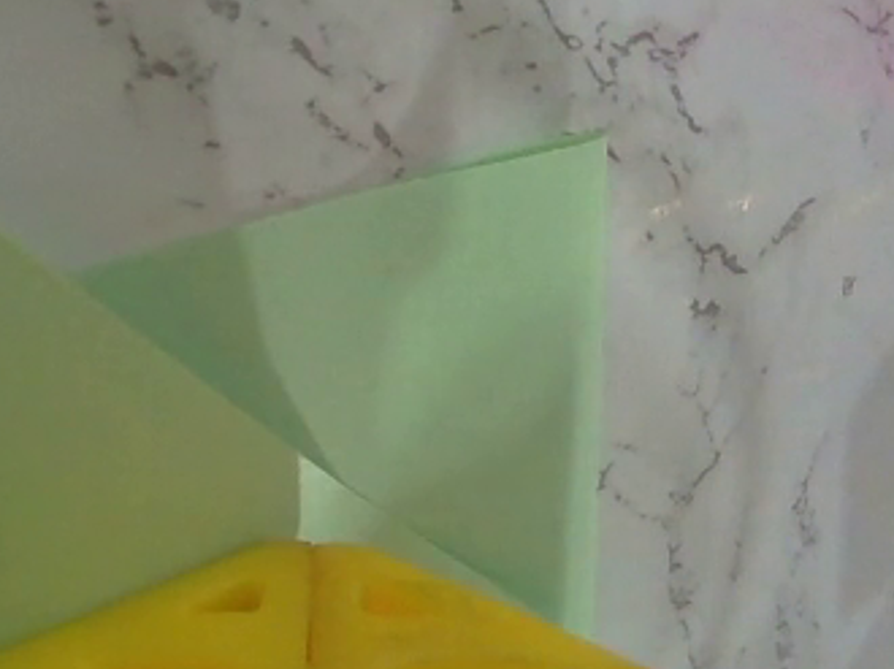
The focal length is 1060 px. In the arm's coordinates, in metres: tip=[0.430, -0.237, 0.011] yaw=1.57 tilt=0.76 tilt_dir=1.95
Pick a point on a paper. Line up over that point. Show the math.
Paper: pixel (445, 337)
Spot straight below the gripper: (310, 602)
Gap right in the picture ≈ 0.015 m
Gap up in the picture ≈ 0.022 m
Picture right, in the arm's axes = (cos(yaw), sin(yaw)) = (cos(1.57), sin(1.57)) = (0.001, 1.000)
Picture up, in the arm's axes = (-sin(yaw), cos(yaw)) = (-1.000, 0.001)
Move = gap right · picture right + gap up · picture up = 0.015 · (0.001, 1.000) + 0.022 · (-1.000, 0.001) = (-0.022, 0.015) m
Goal = tip + move = (0.430, -0.237) + (-0.022, 0.015) = (0.408, -0.222) m
Distance to move = √((-0.022)² + 0.015²) = 0.027 m
Lined up before the move (within 0.02 m)? 0.027 ≥ 0.02, so no
